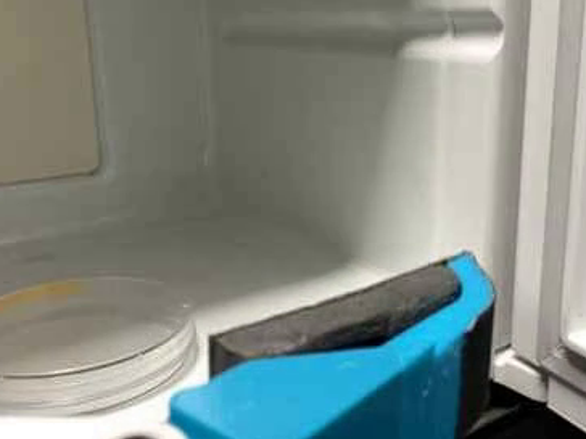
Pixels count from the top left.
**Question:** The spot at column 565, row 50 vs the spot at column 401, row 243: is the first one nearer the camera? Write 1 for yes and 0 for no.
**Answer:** 1

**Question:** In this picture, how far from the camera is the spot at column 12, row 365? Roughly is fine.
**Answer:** 313 millimeters

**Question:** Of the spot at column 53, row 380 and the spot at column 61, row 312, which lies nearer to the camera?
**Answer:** The spot at column 53, row 380

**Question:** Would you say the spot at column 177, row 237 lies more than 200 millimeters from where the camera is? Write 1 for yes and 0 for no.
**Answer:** 1

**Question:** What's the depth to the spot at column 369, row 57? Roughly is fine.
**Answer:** 366 millimeters

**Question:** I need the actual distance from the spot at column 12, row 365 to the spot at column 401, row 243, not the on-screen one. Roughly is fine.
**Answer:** 185 millimeters

